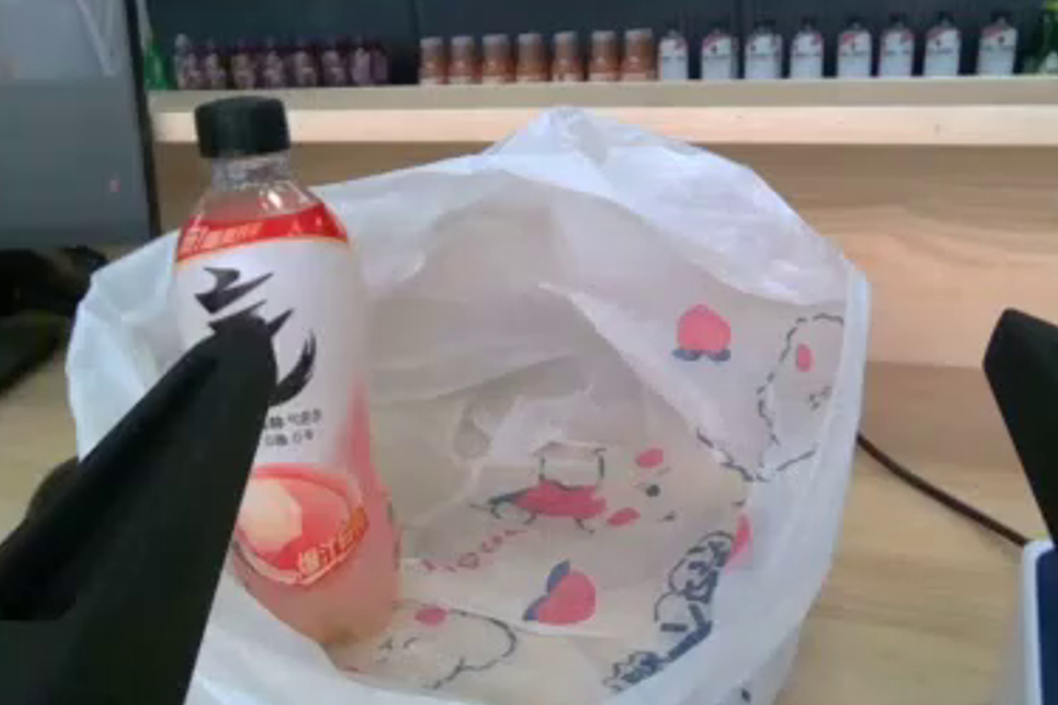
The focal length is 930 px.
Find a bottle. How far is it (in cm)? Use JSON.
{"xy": [269, 266], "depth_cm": 30.0}
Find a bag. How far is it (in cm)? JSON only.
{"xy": [619, 311], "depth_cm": 42.3}
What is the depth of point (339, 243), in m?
0.320
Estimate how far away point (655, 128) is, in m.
0.473
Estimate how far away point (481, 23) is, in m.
2.034
